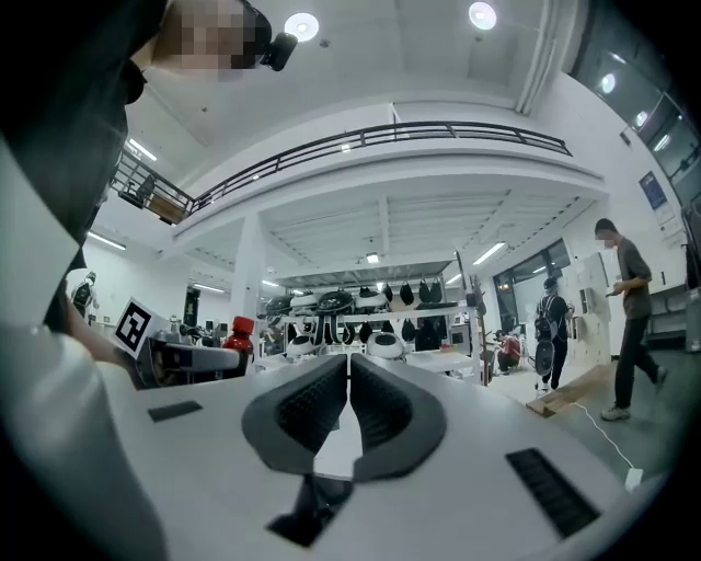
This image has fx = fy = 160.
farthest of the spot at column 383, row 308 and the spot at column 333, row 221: The spot at column 333, row 221
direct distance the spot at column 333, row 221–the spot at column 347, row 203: 46cm
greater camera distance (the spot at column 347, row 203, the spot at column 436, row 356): The spot at column 347, row 203
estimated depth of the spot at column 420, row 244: 319cm
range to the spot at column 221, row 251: 291cm
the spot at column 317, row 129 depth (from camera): 272cm
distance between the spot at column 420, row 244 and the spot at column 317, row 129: 321cm
